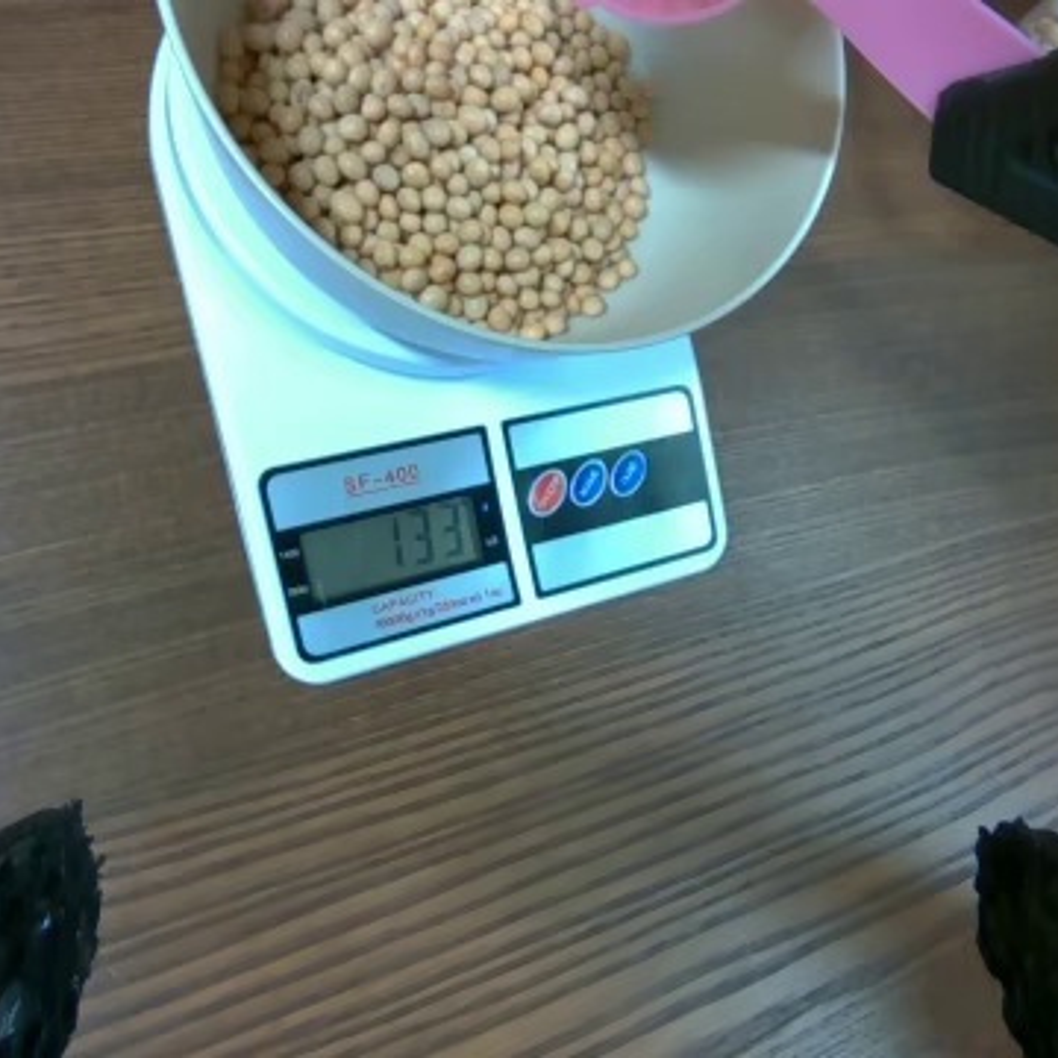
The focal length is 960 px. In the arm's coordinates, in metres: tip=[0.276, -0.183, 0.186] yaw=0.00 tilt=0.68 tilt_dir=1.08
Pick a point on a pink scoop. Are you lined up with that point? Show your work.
Pink scoop: pixel (933, 42)
Spot straight below the gripper: (311, 727)
Gap right in the image ≈ 0.087 m
Gap up in the image ≈ 0.136 m
Image right, in the arm's axes = (cos(yaw), sin(yaw)) = (cos(0.00), sin(0.00)) = (1.000, 0.000)
Image up, in the arm's axes = (-sin(yaw), cos(yaw)) = (0.000, 1.000)
Move = gap right × image right + gap up × image up = 0.087 × (1.000, 0.000) + 0.136 × (0.000, 1.000) = (0.087, 0.136) m
New position = tip + move = (0.276, -0.183) + (0.087, 0.136) = (0.363, -0.047) m
Distance to move = √(0.087² + 0.136²) = 0.161 m
Lined up (within 0.02 m)? 0.161 ≥ 0.02, so no
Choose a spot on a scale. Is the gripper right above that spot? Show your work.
Scale: pixel (471, 495)
Spot straight below the gripper: (311, 727)
Gap right in the image ≈ 0.041 m
Gap up in the image ≈ 0.069 m
Image right, in the arm's axes = (cos(yaw), sin(yaw)) = (cos(0.00), sin(0.00)) = (1.000, 0.000)
Image up, in the arm's axes = (-sin(yaw), cos(yaw)) = (0.000, 1.000)
Move = gap right × image right + gap up × image up = 0.041 × (1.000, 0.000) + 0.069 × (0.000, 1.000) = (0.041, 0.069) m
New position = tip + move = (0.276, -0.183) + (0.041, 0.069) = (0.317, -0.114) m
Distance to move = √(0.041² + 0.069²) = 0.080 m
Lined up (within 0.02 m)? 0.080 ≥ 0.02, so no
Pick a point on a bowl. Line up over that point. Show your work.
Bowl: pixel (745, 72)
Spot straight below the gripper: (311, 727)
Gap right in the image ≈ 0.102 m
Gap up in the image ≈ 0.187 m
Image right, in the arm's axes = (cos(yaw), sin(yaw)) = (cos(0.00), sin(0.00)) = (1.000, 0.000)
Image up, in the arm's axes = (-sin(yaw), cos(yaw)) = (0.000, 1.000)
Move = gap right × image right + gap up × image up = 0.102 × (1.000, 0.000) + 0.187 × (0.000, 1.000) = (0.102, 0.187) m
New position = tip + move = (0.276, -0.183) + (0.102, 0.187) = (0.378, 0.004) m
Distance to move = √(0.102² + 0.187²) = 0.213 m
Lined up to begin with (within 0.02 m)? 0.213 ≥ 0.02, so no
